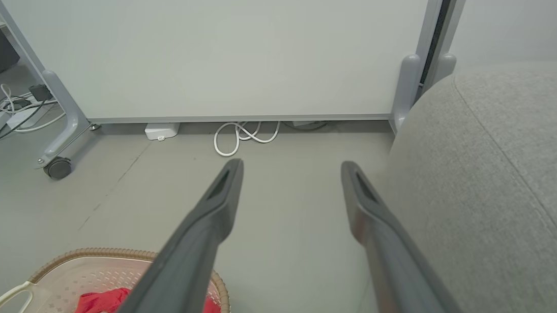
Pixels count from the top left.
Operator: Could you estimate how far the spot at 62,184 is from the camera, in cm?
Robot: 71.5 cm
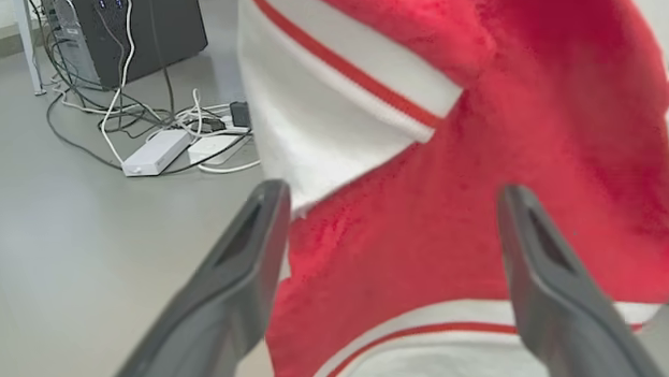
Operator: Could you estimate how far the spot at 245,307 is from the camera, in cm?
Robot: 8.0 cm
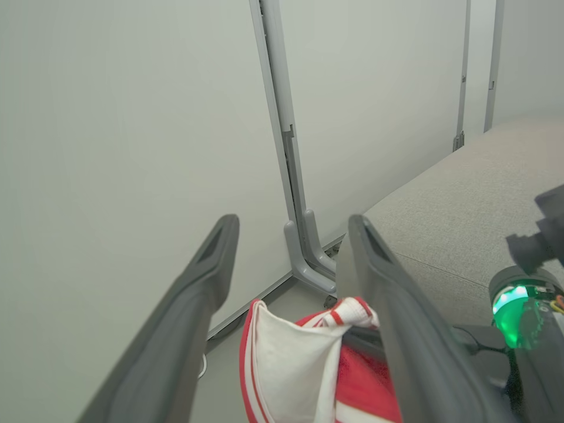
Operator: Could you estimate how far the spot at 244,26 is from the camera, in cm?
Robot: 59.7 cm
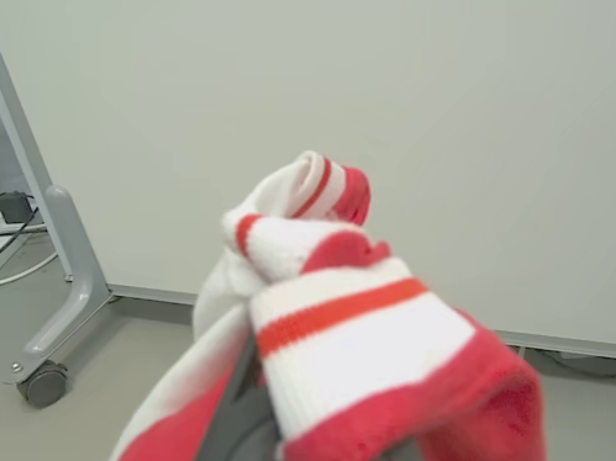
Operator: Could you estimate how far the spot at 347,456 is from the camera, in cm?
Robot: 6.1 cm
